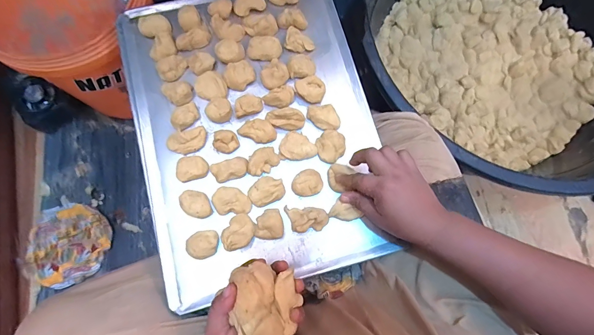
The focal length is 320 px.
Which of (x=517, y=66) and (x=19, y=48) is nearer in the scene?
(x=19, y=48)

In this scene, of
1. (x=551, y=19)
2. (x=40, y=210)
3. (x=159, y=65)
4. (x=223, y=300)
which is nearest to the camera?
(x=223, y=300)

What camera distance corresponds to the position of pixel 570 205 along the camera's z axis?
31.29 inches

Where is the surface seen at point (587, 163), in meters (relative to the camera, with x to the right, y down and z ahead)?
(0.622, -0.009, 0.679)

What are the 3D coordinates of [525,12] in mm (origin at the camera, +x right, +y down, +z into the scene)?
(617, -418, 858)

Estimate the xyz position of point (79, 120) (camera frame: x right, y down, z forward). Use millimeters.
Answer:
(-552, -119, 818)

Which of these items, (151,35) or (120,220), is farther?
(120,220)

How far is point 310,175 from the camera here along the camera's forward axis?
440 mm

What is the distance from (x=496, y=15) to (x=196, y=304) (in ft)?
3.166

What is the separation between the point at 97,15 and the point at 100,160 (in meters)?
0.348

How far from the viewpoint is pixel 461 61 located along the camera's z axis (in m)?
0.853

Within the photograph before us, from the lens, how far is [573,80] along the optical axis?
2.671ft

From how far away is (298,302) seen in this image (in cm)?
33.7

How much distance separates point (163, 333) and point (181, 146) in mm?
235

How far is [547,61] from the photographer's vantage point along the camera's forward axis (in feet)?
2.715

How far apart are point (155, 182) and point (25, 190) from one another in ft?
1.853

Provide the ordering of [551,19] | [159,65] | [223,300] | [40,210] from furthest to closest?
[551,19] > [40,210] > [159,65] > [223,300]

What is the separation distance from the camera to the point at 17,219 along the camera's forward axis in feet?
2.482

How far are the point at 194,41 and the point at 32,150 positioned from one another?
61.3 cm

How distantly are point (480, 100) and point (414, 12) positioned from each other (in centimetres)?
28.6

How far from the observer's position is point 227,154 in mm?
457

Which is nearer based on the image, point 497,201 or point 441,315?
point 441,315

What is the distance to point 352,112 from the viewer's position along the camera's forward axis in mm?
477
